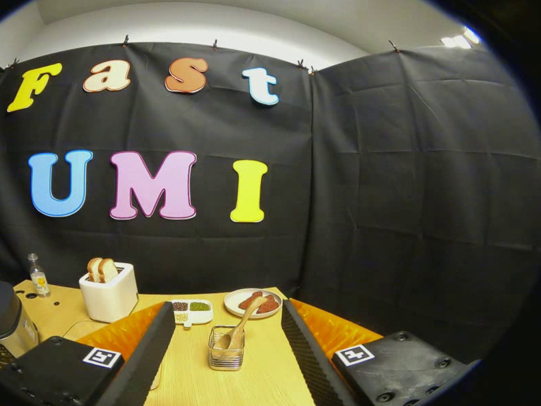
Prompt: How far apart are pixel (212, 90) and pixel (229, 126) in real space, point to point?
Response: 24.6 centimeters

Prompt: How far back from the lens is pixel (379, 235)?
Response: 90.9 centimeters

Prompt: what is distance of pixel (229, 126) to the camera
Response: 97.9 centimeters

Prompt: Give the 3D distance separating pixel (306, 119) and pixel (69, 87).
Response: 135.4 centimeters

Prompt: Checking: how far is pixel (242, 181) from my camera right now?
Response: 99.6 centimeters

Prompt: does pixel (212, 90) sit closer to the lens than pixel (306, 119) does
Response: Yep

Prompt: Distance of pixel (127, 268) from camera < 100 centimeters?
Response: Yep

